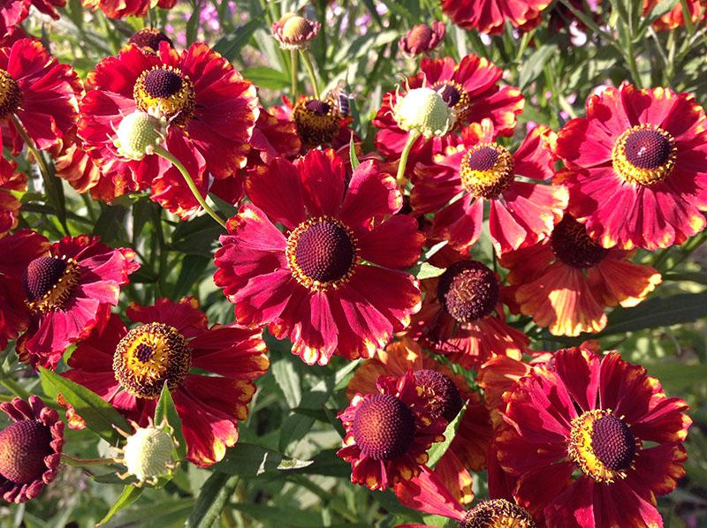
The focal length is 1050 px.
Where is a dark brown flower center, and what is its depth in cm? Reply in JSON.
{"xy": [151, 359], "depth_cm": 28.7}
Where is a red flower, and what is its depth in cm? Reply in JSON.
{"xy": [322, 257], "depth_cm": 27.9}
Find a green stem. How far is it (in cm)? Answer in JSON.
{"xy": [44, 174], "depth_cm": 31.6}
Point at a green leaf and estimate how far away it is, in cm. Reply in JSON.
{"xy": [256, 461], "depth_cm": 28.9}
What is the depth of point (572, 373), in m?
0.285
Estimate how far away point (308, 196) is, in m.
0.288
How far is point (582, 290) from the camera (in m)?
0.318
